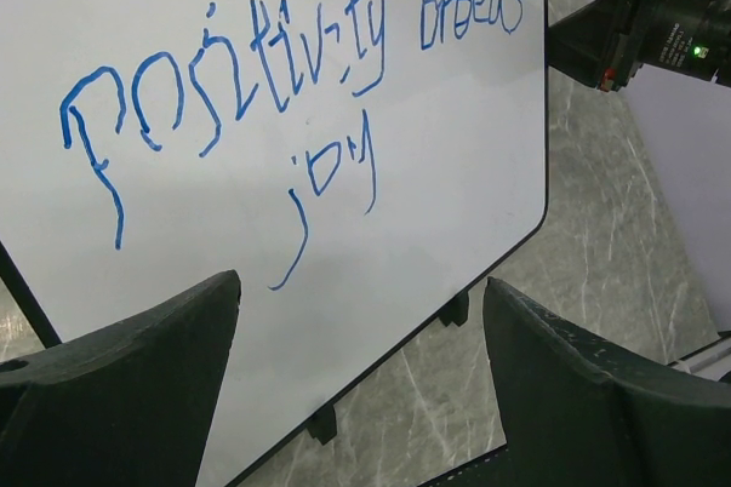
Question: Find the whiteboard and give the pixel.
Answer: column 467, row 178

